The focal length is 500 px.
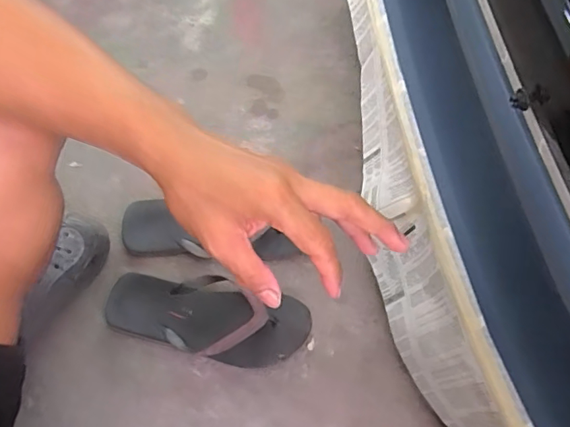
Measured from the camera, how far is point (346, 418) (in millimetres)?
627

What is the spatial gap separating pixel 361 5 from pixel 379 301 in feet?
1.451

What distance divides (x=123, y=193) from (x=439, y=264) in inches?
18.34

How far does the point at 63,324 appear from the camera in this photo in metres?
0.670

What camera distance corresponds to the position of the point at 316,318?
66.9 centimetres

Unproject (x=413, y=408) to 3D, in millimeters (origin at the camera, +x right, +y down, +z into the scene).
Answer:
(164, 250, 633)

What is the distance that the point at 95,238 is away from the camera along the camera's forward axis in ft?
2.170

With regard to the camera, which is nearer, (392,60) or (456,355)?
(456,355)

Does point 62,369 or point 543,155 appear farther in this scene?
point 62,369

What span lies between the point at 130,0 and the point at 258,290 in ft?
2.464

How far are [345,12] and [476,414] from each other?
64.0 cm

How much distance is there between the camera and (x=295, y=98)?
800mm

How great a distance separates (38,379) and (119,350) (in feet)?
0.353

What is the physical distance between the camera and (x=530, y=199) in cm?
35.8

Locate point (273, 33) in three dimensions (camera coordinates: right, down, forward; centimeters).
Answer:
(-2.0, -31.0, 85.2)

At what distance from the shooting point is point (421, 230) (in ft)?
1.867

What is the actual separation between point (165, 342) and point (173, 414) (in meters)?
0.090

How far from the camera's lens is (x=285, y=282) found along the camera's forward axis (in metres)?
0.692

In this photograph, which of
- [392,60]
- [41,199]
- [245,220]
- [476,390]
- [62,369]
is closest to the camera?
[245,220]

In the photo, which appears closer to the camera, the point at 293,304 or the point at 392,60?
the point at 392,60

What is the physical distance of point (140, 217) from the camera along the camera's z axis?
0.711m

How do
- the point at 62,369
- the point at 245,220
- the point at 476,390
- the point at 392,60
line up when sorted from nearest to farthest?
the point at 245,220
the point at 476,390
the point at 392,60
the point at 62,369

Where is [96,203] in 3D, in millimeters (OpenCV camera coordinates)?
(-277, -15, 728)
